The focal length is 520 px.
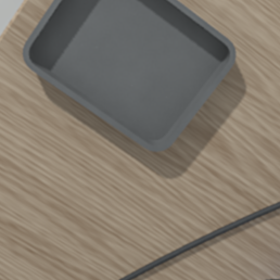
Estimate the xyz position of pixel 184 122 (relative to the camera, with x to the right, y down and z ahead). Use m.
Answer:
(0.028, -0.011, 0.326)

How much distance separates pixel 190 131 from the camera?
345 millimetres

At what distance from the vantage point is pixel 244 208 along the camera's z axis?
1.194 ft

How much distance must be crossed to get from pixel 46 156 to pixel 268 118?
150 millimetres

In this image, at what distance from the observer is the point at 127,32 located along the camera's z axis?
12.63 inches

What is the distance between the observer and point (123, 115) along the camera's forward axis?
1.102 feet

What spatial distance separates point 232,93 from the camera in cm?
33.9

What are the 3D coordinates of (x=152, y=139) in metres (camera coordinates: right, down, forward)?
(0.008, -0.001, 0.342)

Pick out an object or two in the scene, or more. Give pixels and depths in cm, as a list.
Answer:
- tray [128,50]: 32.4 cm

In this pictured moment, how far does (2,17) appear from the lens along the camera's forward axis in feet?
3.90

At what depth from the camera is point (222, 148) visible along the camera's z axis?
0.35 m

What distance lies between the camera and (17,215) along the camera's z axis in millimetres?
355
